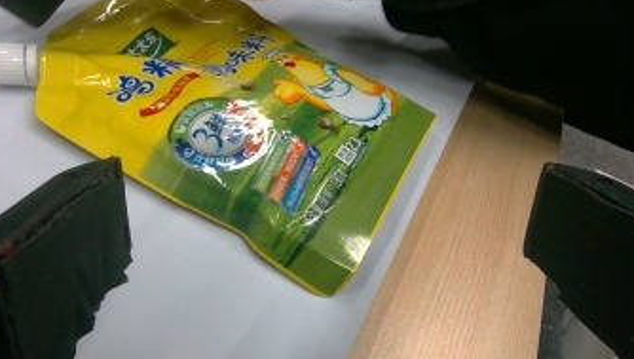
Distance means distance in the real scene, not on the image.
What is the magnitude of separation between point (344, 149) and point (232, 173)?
51 millimetres

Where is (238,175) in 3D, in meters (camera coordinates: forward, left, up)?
(0.168, 0.032, 0.002)

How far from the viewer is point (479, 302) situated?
7.95 inches

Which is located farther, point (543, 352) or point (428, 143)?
point (428, 143)

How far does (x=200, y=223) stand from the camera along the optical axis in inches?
6.70

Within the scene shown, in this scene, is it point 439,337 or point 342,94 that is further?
point 342,94

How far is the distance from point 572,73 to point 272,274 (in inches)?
8.80

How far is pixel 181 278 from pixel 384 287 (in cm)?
9.2

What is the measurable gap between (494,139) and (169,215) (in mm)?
229

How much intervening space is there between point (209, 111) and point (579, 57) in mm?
218

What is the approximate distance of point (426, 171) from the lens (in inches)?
9.02

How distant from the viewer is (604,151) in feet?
4.653

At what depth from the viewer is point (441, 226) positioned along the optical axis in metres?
0.229

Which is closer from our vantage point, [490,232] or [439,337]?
[439,337]

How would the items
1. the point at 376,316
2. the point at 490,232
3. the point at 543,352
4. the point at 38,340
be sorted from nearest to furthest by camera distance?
the point at 38,340, the point at 376,316, the point at 543,352, the point at 490,232

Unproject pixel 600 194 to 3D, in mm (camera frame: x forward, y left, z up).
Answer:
(76, -50, -3)

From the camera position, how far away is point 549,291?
0.219 m

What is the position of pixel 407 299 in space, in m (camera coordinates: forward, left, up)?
(0.193, -0.041, -0.054)

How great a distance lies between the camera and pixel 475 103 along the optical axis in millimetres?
321

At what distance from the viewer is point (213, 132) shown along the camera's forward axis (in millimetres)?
173

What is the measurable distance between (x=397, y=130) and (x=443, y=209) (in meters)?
0.063

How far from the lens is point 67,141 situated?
18.0cm

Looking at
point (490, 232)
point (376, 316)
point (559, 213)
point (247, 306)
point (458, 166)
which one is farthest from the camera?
point (458, 166)
